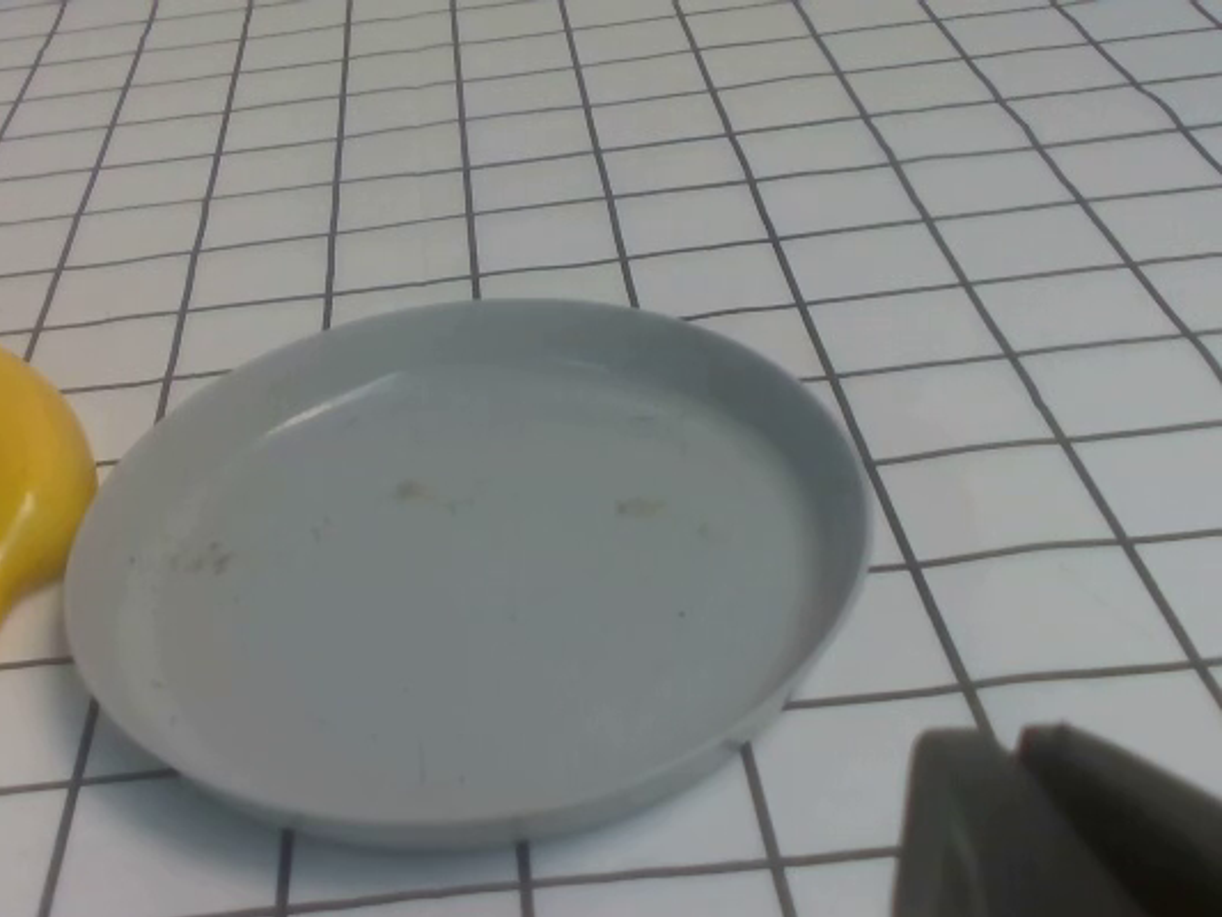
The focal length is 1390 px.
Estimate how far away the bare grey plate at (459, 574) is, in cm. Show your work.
Physical size ≈ 18.4 cm
Opposite edges: (70, 630), (866, 517)
Apparent size = sqrt((866 - 70)^2 + (630 - 517)^2) = 804 px
Distance = focal length * physical size / apparent size = 1390 * 18.4 / 804 = 31.8 cm
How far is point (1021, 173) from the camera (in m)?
0.46
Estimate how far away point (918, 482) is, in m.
0.35
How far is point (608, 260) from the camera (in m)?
0.45
